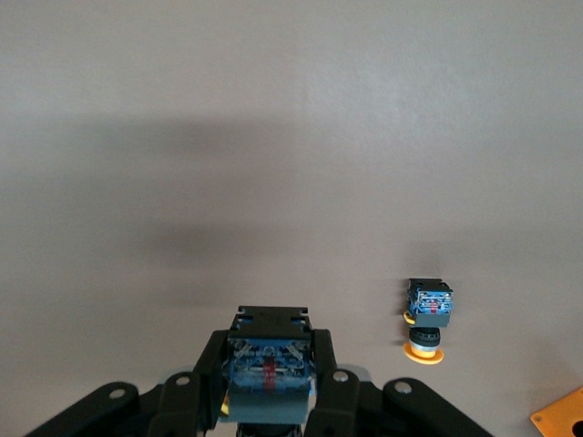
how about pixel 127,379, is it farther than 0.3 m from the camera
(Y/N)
Y

